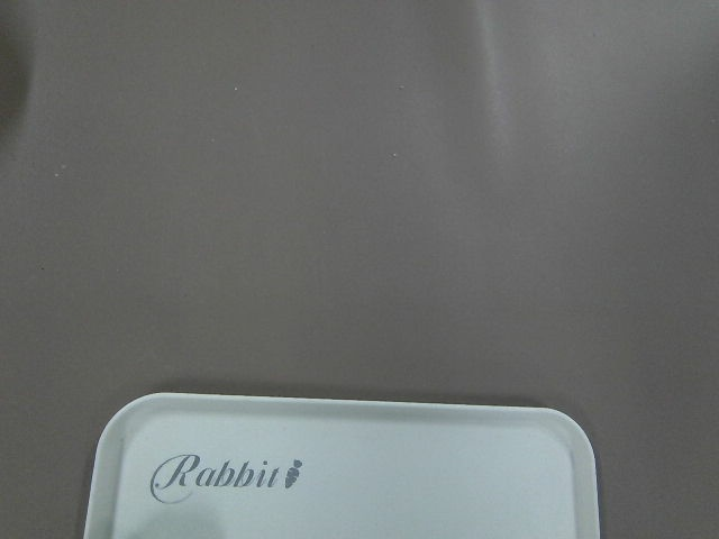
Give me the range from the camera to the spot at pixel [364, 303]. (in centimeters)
35.4
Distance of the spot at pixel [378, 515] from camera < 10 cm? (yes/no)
no
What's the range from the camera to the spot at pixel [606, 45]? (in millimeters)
443
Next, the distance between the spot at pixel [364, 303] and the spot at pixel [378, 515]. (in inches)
5.2
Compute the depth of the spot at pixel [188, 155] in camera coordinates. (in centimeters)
35.7
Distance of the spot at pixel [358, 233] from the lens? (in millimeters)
365
